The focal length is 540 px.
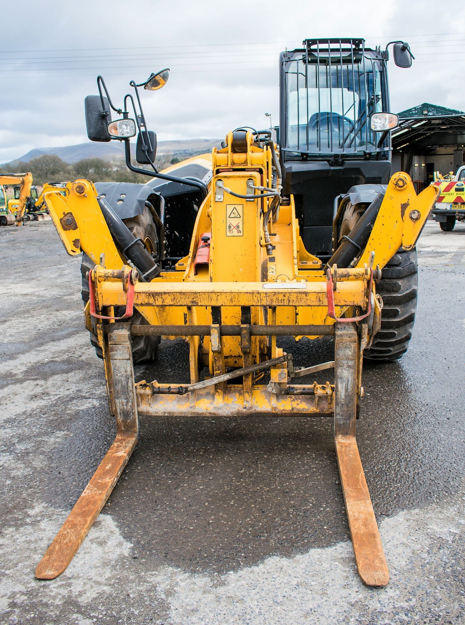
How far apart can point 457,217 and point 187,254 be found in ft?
43.7

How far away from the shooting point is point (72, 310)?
7.38 meters

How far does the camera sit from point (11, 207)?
78.8 feet

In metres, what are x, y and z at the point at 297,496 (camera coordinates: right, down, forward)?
(0.34, 0.98, 2.88)

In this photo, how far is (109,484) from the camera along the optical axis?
9.49 feet

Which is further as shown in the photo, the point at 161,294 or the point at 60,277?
the point at 60,277

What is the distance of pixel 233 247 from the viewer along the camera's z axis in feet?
11.3

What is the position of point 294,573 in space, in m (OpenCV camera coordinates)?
(0.27, 1.12, 2.33)

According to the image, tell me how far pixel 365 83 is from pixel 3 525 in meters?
4.89

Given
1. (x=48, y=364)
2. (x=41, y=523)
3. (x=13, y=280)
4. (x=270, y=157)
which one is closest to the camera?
(x=41, y=523)

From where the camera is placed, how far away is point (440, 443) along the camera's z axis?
11.4ft

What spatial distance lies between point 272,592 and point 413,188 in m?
2.47

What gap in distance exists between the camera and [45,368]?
16.7ft

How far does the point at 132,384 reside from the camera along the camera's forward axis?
10.6 feet

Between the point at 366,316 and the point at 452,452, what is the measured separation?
1.09m

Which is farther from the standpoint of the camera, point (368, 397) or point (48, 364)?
point (48, 364)

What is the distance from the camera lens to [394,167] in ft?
96.5

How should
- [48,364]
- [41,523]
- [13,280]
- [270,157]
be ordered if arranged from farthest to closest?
1. [13,280]
2. [48,364]
3. [270,157]
4. [41,523]

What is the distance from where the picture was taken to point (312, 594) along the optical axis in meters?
2.21

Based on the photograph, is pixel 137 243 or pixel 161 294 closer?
pixel 161 294

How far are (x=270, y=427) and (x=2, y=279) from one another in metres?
8.15

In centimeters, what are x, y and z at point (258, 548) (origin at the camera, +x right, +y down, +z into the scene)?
(12, 109, 249)

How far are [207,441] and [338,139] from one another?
10.7ft
